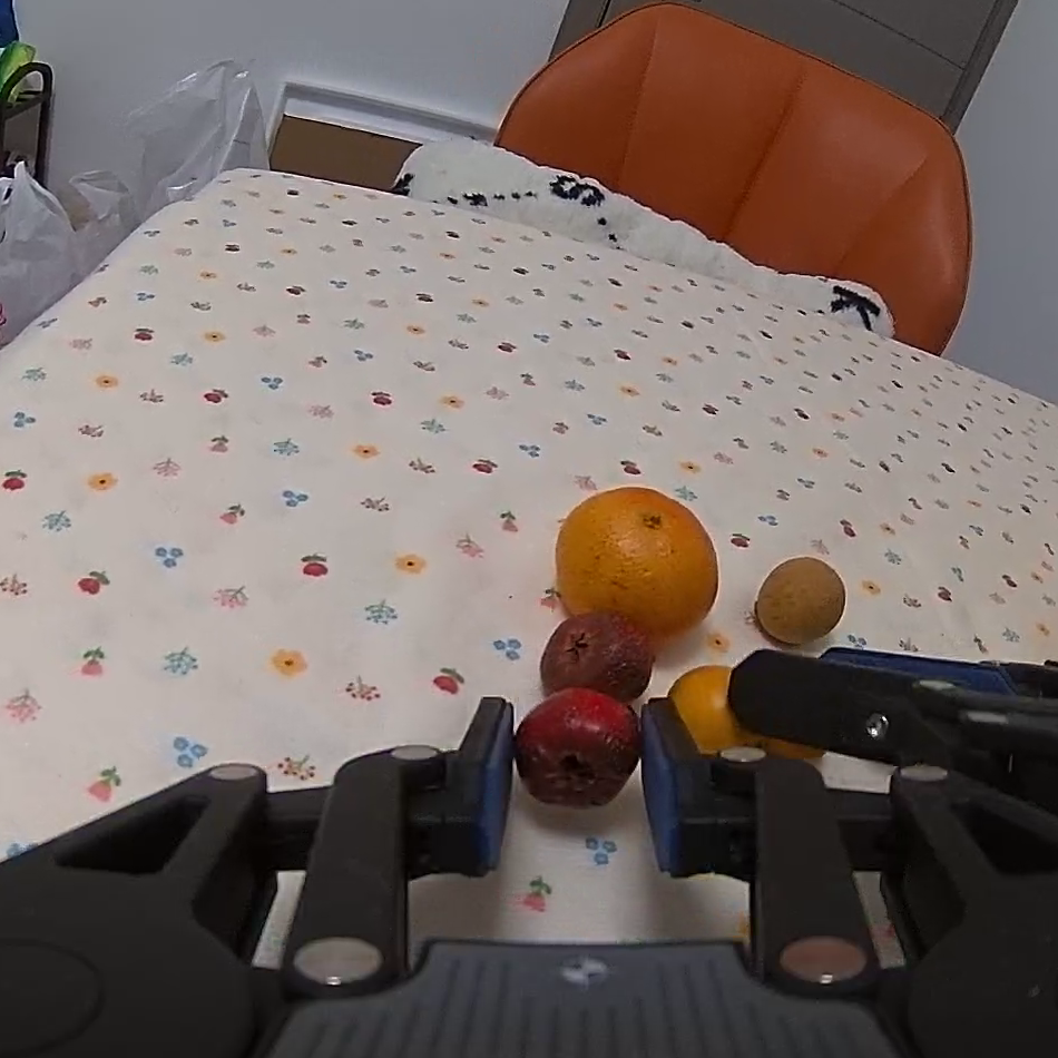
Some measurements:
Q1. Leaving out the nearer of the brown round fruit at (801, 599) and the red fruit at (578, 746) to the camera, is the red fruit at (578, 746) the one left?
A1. No

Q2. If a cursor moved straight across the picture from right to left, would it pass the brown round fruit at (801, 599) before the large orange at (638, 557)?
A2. Yes

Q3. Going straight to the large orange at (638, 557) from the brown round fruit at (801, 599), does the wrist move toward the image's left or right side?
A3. Left

